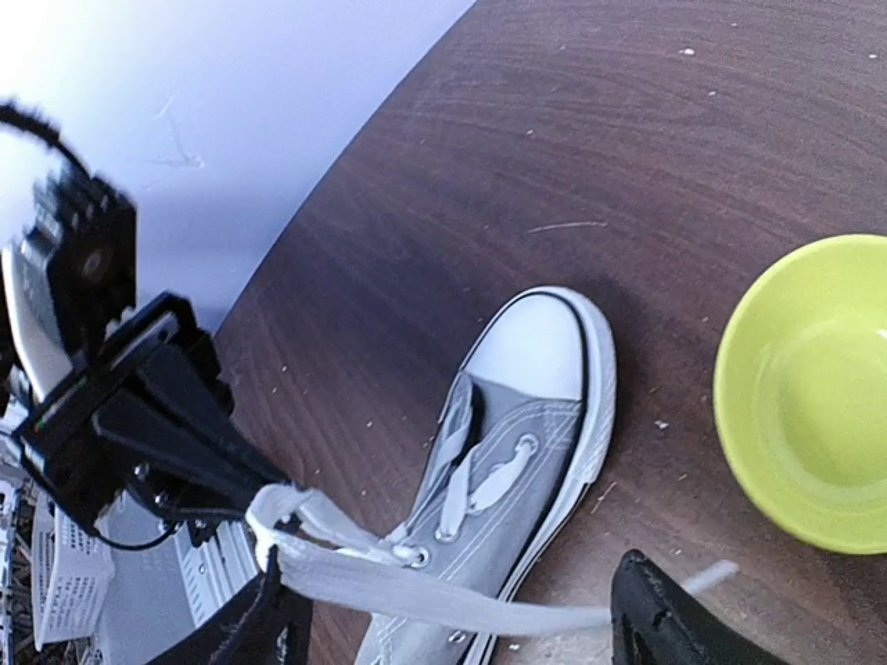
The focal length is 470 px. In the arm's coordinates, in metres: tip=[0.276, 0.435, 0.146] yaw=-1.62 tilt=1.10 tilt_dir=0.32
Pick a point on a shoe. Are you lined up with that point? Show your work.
Shoe: at (519, 450)
Going straight down, the gripper lands at: (629, 576)
Offset right in the picture ≈ -0.024 m
Offset up in the picture ≈ 0.055 m
Picture right, in the arm's axes = (cos(yaw), sin(yaw)) = (cos(-1.62), sin(-1.62)) = (-0.049, -0.999)
Picture up, in the arm's axes = (-sin(yaw), cos(yaw)) = (0.999, -0.049)
Move = offset right * picture right + offset up * picture up = -0.024 * (-0.049, -0.999) + 0.055 * (0.999, -0.049) = (0.056, 0.021) m
Target = tip + move = (0.276, 0.435) + (0.056, 0.021) = (0.332, 0.456) m
Length of the move = sqrt(0.056^2 + 0.021^2) = 0.060 m
Lined up (within 0.02 m)? 0.060 >= 0.02, so no
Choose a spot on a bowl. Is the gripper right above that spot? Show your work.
Bowl: at (801, 353)
Going straight down, the gripper lands at: (629, 576)
Offset right in the picture ≈ 0.098 m
Offset up in the picture ≈ 0.071 m
Picture right, in the arm's axes = (cos(yaw), sin(yaw)) = (cos(-1.62), sin(-1.62)) = (-0.049, -0.999)
Picture up, in the arm's axes = (-sin(yaw), cos(yaw)) = (0.999, -0.049)
Move = offset right * picture right + offset up * picture up = 0.098 * (-0.049, -0.999) + 0.071 * (0.999, -0.049) = (0.066, -0.101) m
Target = tip + move = (0.276, 0.435) + (0.066, -0.101) = (0.342, 0.334) m
Length of the move = sqrt(0.066^2 + (-0.101)^2) = 0.121 m
Lined up (within 0.02 m)? 0.121 >= 0.02, so no
